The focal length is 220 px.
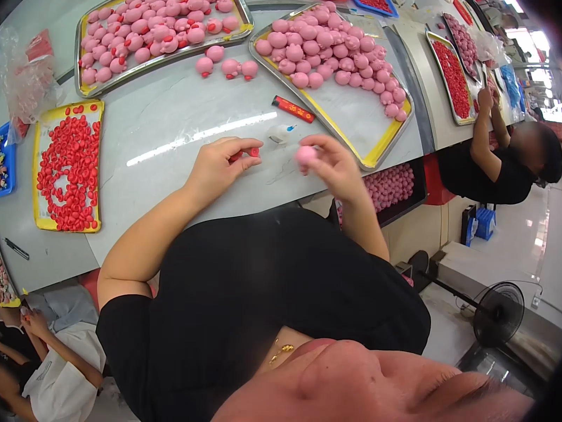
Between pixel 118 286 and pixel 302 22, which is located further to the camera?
pixel 302 22

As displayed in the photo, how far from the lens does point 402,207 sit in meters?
0.98

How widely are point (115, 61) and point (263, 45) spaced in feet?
0.87

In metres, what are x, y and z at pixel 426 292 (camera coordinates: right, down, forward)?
(1.546, 0.837, 1.765)

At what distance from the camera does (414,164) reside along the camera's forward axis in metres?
0.95

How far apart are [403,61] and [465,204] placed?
7.906 feet

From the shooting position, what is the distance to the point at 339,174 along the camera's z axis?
0.984 feet

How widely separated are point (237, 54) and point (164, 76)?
135 millimetres

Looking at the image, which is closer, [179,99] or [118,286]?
[118,286]

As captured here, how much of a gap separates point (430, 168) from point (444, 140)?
591mm

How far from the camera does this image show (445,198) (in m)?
1.03

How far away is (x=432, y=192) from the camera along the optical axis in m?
1.01

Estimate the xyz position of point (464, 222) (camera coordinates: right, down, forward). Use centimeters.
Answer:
(235.9, 14.8, 200.7)

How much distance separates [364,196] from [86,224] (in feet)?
1.64

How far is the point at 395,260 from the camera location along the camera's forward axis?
176.3cm

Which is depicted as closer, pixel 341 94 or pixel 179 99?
pixel 179 99

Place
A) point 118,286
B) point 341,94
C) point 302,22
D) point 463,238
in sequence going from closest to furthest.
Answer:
point 118,286
point 302,22
point 341,94
point 463,238

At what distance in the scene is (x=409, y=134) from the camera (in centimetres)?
45.3

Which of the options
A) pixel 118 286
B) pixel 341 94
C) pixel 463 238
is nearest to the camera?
pixel 118 286

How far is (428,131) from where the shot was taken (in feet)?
1.56

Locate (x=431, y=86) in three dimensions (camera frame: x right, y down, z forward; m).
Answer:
(0.474, -0.380, 0.460)

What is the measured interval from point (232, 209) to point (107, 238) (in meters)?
0.25

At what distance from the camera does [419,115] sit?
1.501 feet
